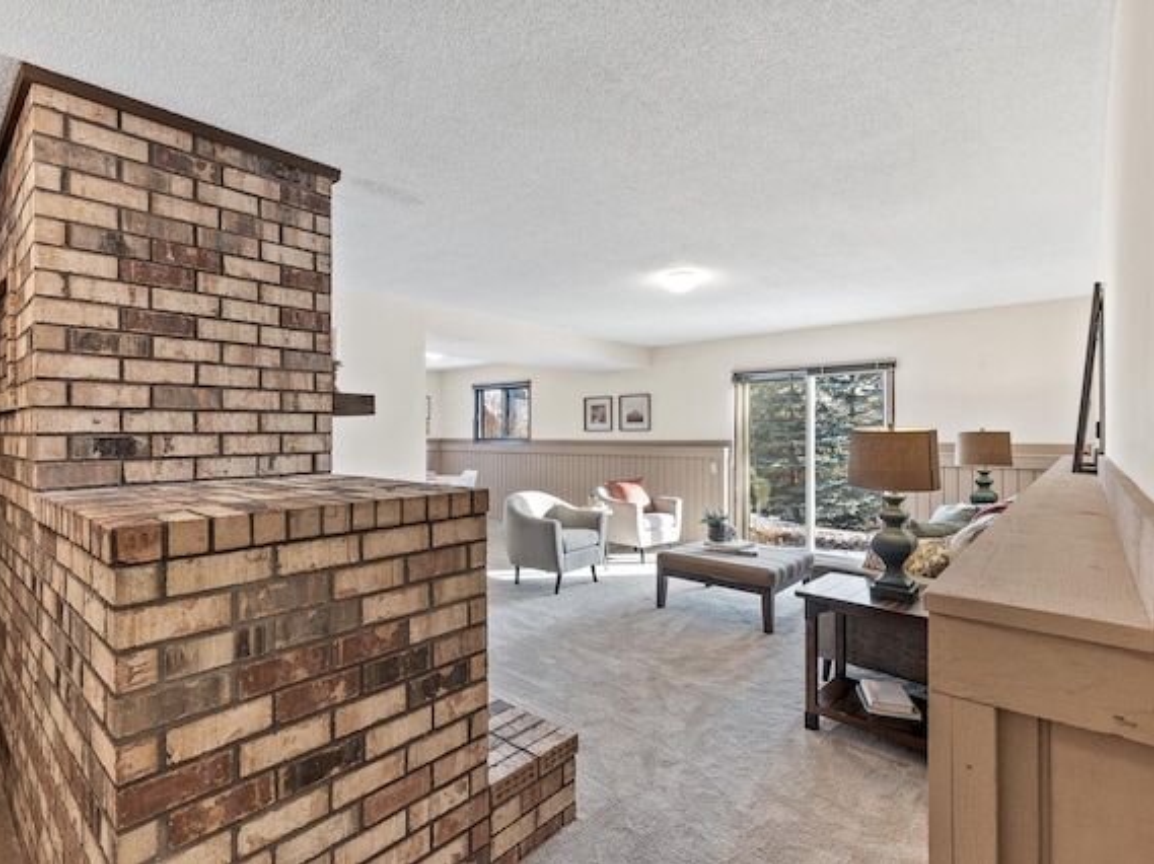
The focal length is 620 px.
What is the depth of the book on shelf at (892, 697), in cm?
252.7
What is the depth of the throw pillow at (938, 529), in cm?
388.3
